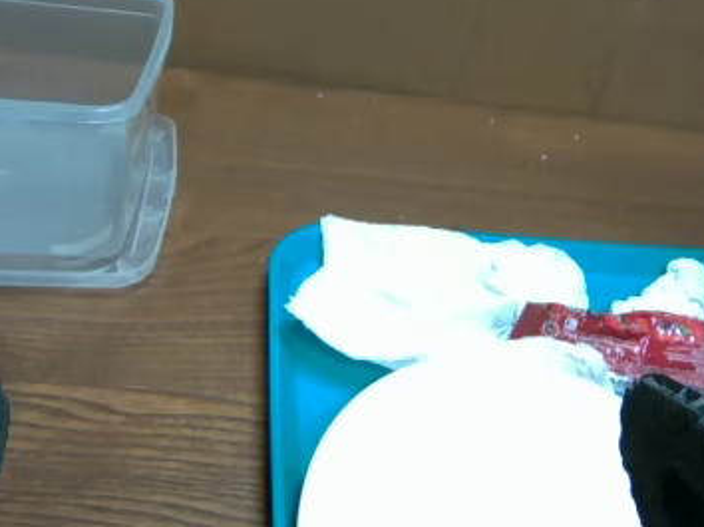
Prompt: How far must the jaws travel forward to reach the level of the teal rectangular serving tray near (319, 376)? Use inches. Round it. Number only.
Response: 6

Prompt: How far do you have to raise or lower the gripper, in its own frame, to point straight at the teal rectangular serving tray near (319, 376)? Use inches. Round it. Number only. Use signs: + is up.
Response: -6

